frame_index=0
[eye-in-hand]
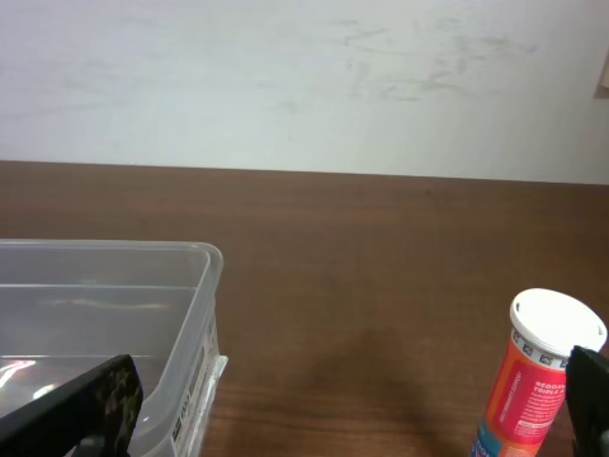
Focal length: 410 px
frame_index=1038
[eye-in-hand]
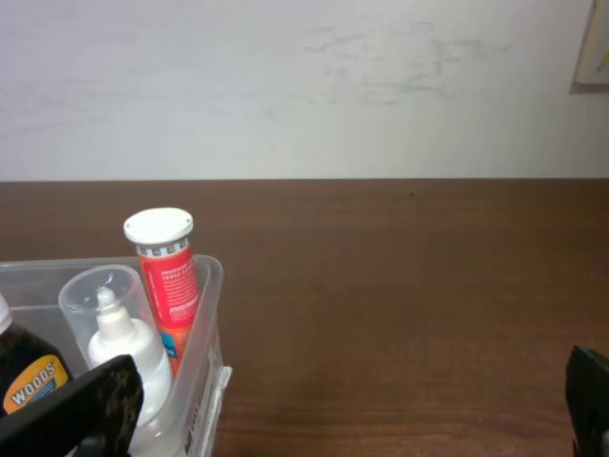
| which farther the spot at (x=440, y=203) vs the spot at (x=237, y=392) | the spot at (x=440, y=203) |
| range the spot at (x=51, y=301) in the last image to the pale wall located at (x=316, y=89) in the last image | 0.418 m |
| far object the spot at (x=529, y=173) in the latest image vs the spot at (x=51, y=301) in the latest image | the spot at (x=529, y=173) in the latest image |
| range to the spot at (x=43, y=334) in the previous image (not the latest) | 0.306 m |
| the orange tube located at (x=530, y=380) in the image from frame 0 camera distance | 0.152 m |
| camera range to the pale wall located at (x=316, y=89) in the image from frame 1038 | 0.570 m |
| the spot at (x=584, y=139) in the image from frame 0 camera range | 0.560 m |
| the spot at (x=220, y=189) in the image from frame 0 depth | 0.578 m |
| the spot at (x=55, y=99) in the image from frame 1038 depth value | 0.600 m |
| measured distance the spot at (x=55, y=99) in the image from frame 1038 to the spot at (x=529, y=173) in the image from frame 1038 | 0.700 m |
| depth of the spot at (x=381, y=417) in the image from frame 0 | 0.269 m |
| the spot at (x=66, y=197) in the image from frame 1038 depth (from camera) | 0.609 m |
